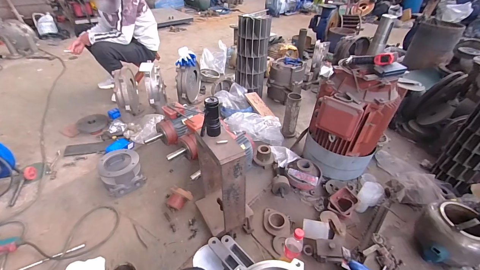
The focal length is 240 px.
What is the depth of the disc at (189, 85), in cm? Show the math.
Edge pixels: (186, 66), (191, 104)
True size: about 28.5 cm
Apparent size = sqrt((191 - 186)^2 + (104 - 66)^2) = 38 px
Distance from the camera = focal length * true size / apparent size = 240 * 28.5 / 38 = 180.0 cm
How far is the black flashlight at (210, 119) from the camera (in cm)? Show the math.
Edge pixels: (212, 96), (210, 136)
True size: about 14.2 cm
Apparent size = sqrt((212 - 210)^2 + (136 - 96)^2) = 40 px
Distance from the camera = focal length * true size / apparent size = 240 * 14.2 / 40 = 85.2 cm
